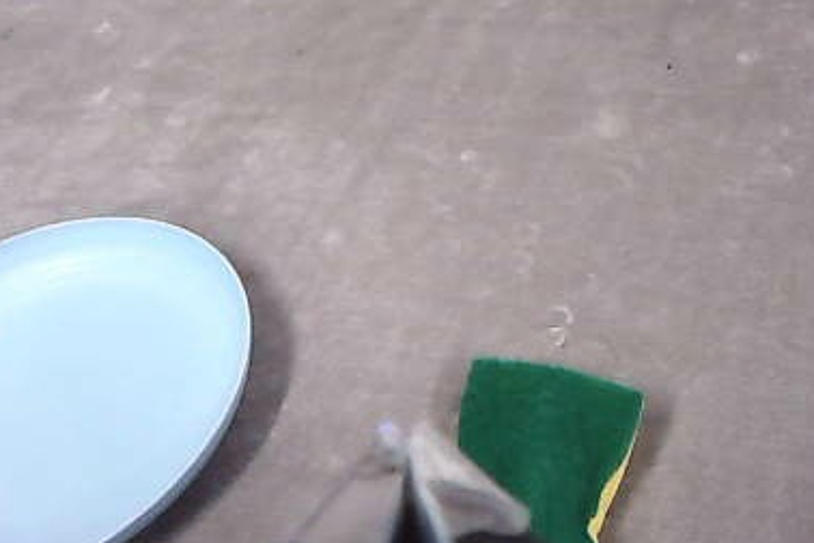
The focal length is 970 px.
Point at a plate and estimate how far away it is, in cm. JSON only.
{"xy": [31, 399], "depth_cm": 44.7}
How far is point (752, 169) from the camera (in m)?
0.469
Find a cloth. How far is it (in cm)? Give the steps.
Position in the image: (552, 438)
Endpoints: (455, 443), (621, 488)
Span in the image = √((621 - 455)² + (488 - 443)²) = 172 px
Real span ≈ 6.2 cm
Depth = focal length · real span / span in the image = 970 · 6.2 / 172 = 35.0 cm
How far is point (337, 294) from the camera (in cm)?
46.4
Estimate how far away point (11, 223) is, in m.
0.544
